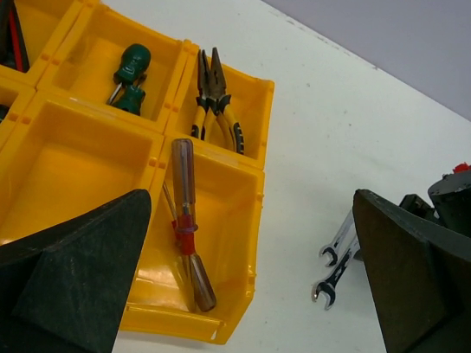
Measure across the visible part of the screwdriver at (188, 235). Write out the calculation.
True size ≈ 17.8 cm
Edges: (174, 140), (199, 308)
Size in pixels = sqrt((199 - 174)^2 + (308 - 140)^2) = 170 px
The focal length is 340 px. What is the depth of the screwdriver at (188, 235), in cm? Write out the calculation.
Distance = focal length * true size / size in pixels = 340 * 17.8 / 170 = 35.6 cm
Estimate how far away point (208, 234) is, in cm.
40.4
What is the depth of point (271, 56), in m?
0.598
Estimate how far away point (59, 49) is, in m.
0.325
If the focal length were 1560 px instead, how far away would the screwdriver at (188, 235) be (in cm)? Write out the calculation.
Distance = focal length * true size / size in pixels = 1560 * 17.8 / 170 = 163.3 cm
